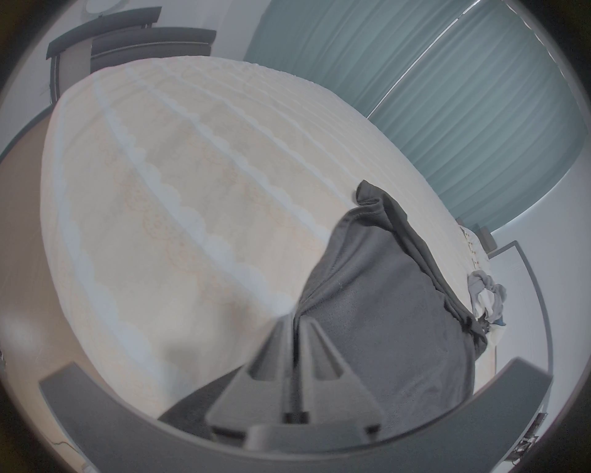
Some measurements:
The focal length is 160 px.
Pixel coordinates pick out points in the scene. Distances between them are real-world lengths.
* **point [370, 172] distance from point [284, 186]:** 227 mm
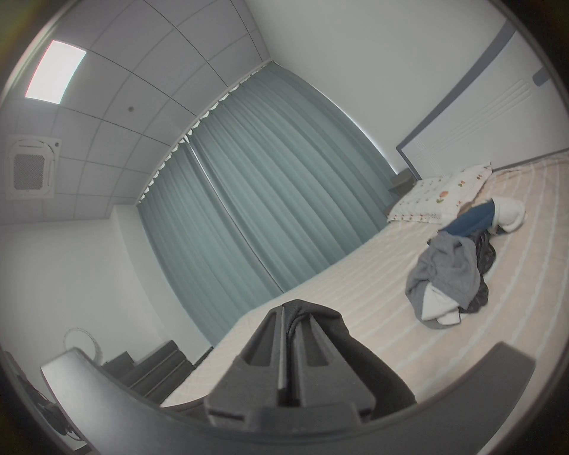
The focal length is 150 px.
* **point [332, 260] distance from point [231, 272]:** 1185 mm
